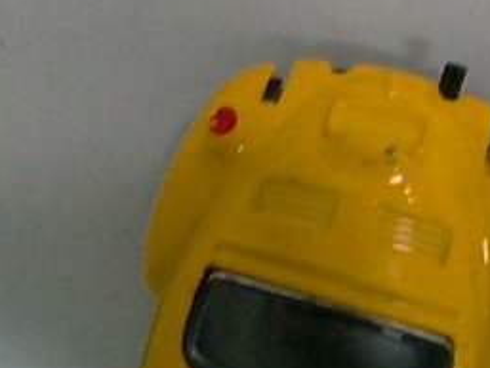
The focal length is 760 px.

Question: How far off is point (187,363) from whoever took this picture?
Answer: 0.079 metres

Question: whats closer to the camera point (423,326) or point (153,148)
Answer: point (423,326)

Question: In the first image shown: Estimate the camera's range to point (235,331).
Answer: 0.078 metres

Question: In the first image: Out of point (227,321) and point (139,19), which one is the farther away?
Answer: point (139,19)

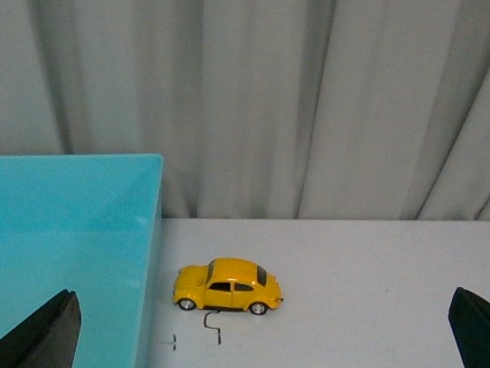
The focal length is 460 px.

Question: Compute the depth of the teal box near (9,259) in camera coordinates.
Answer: 0.491 metres

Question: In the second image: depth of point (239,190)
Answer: 0.574 metres

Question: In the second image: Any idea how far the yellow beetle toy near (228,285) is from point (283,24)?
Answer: 0.260 metres

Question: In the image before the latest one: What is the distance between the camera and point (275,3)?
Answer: 0.093 metres

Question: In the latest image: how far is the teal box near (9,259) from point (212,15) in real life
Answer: 0.339 metres

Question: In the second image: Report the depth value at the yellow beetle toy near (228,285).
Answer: 0.433 metres

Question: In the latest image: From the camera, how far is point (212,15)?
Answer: 0.446 metres

